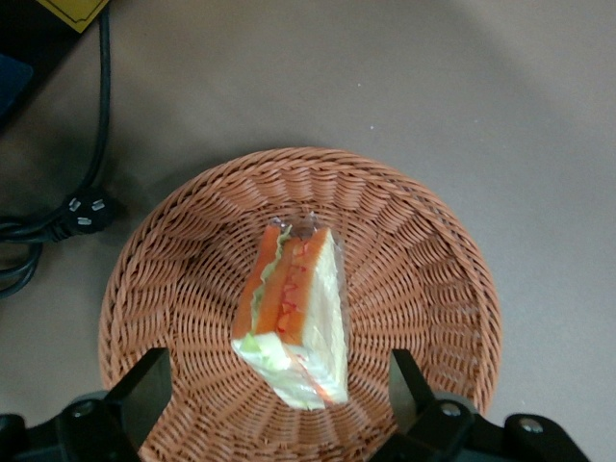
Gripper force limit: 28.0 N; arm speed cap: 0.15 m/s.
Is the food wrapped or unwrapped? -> Wrapped in clear plastic
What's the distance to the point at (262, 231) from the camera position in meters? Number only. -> 0.298
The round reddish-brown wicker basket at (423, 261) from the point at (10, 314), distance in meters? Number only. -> 0.347
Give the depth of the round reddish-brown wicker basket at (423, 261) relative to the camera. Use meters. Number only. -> 0.299
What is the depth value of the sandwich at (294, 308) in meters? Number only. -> 0.202
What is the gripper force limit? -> The gripper force limit is 28.0 N.
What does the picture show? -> A wrapped sandwich lies in a round wicker basket on a grey surface, with black gripper fingers at the bottom and a black cable with a plug at the left.
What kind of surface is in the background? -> A plain grey surface
